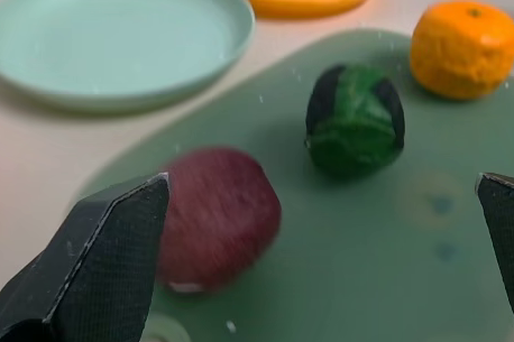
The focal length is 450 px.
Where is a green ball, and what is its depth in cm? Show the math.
Pixel: (355, 113)
Endpoints: (355, 65), (355, 176)
Span in pixels = 176 - 65 = 111 px
Real span ≈ 5.7 cm
Depth = focal length · real span / span in pixels = 450 · 5.7 / 111 = 23.1 cm
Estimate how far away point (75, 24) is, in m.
0.34
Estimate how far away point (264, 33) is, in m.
0.36
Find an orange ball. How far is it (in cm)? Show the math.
Pixel: (467, 40)
Endpoints: (412, 37), (513, 62)
Span in pixels = √((513 - 412)² + (62 - 37)²) = 104 px
Real span ≈ 6.6 cm
Depth = focal length · real span / span in pixels = 450 · 6.6 / 104 = 28.6 cm
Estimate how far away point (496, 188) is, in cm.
9.4
